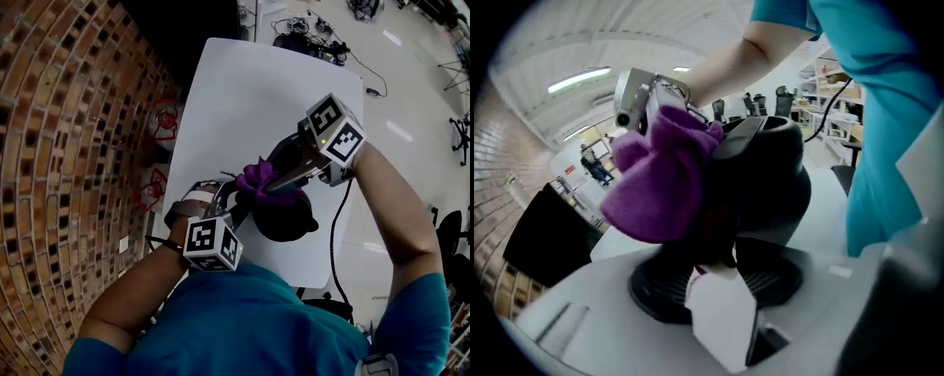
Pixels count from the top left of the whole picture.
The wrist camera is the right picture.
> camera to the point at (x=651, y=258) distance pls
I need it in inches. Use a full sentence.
Along the camera's viewing axis, the point at (x=651, y=258) is 2.3 in out.
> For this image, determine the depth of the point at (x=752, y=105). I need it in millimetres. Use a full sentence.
The camera sees the point at (x=752, y=105) at a depth of 2597 mm.
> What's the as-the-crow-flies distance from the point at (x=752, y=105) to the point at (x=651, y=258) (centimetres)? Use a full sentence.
The distance of the point at (x=752, y=105) from the point at (x=651, y=258) is about 364.8 cm.
